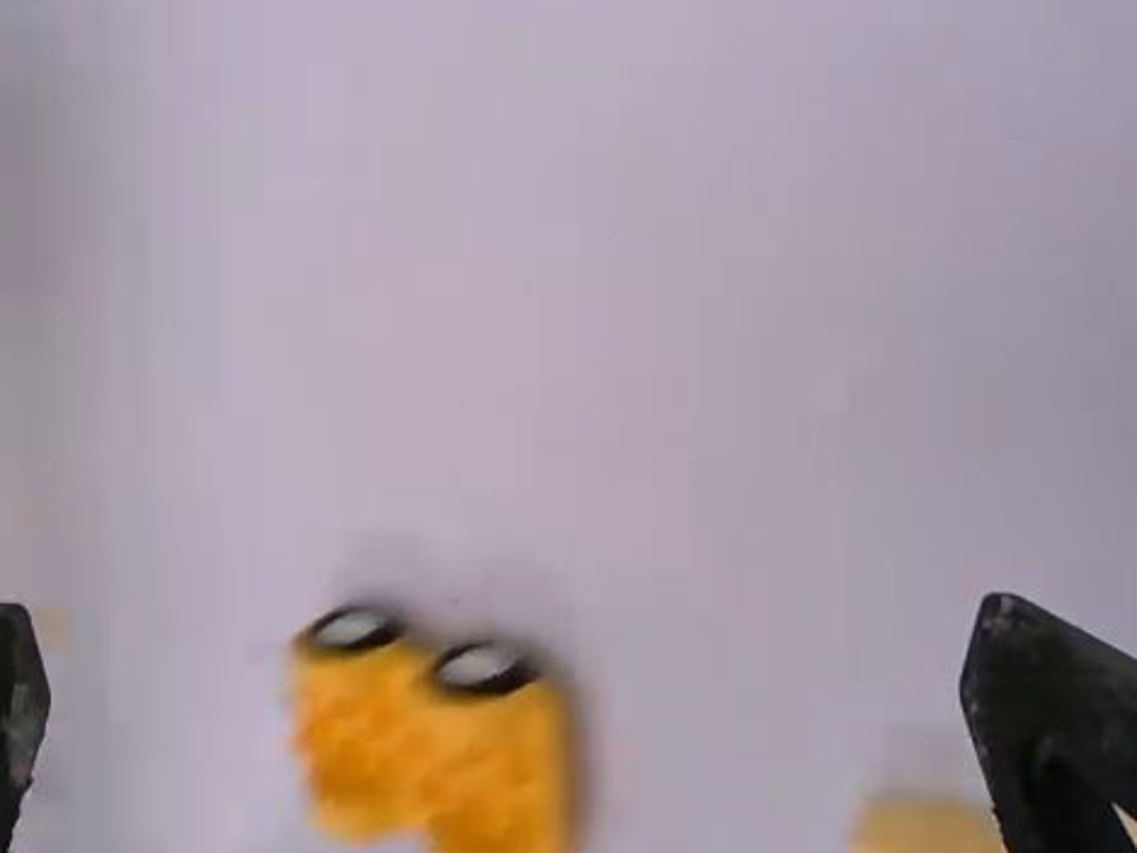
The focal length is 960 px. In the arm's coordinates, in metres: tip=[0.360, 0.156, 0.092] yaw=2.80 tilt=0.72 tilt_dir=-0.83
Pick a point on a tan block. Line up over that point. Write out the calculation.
Tan block: at (927, 837)
Where the gripper would land: (893, 404)
Error right in the picture ≈ 0.013 m
Error up in the picture ≈ -0.088 m
Picture right, in the arm's axes = (cos(yaw), sin(yaw)) = (cos(2.80), sin(2.80)) = (-0.942, 0.335)
Picture up, in the arm's axes = (-sin(yaw), cos(yaw)) = (-0.335, -0.942)
Move = error right × picture right + error up × picture up = 0.013 × (-0.942, 0.335) + (-0.088) × (-0.335, -0.942) = (0.017, 0.087) m
New position = tip + move = (0.360, 0.156) + (0.017, 0.087) = (0.377, 0.243) m
Length of the move = √(0.017² + 0.087²) = 0.089 m
Lined up before the move (within 0.02 m)? 0.089 ≥ 0.02, so no
